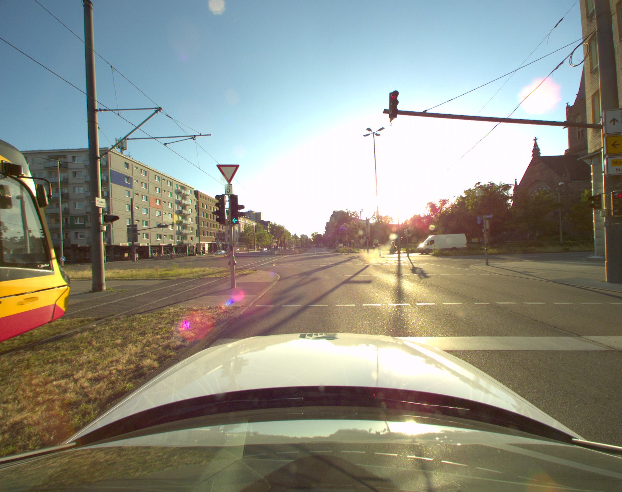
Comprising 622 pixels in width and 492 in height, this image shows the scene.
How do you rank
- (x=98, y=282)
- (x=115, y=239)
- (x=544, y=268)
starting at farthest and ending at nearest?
(x=115, y=239), (x=544, y=268), (x=98, y=282)

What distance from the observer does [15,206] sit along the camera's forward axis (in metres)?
3.82

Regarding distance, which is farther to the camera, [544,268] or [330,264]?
[330,264]

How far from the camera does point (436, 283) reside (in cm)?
887

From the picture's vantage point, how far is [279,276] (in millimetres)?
12081

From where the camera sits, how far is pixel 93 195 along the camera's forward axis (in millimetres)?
8927

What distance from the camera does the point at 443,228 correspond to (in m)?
73.3

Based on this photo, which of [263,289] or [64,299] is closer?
[64,299]

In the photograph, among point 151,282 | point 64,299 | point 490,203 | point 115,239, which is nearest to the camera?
point 64,299

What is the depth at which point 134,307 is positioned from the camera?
6.45 meters

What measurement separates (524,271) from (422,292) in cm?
880

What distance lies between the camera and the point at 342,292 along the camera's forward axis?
7609mm

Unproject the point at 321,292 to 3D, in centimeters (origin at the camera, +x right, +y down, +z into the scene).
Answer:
(20, 154, 755)

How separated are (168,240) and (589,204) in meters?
69.6

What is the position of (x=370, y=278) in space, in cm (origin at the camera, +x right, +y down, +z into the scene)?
(249, 152, 1055)

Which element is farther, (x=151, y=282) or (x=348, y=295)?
(x=151, y=282)

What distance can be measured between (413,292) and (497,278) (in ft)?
18.6

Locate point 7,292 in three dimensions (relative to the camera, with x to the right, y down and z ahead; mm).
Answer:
(-4463, 681, 3371)

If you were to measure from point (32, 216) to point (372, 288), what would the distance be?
322 inches

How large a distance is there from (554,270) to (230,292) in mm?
15116

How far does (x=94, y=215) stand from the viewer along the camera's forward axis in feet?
29.2

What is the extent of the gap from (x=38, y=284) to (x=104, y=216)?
6423 millimetres

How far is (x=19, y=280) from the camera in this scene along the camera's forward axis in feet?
11.7
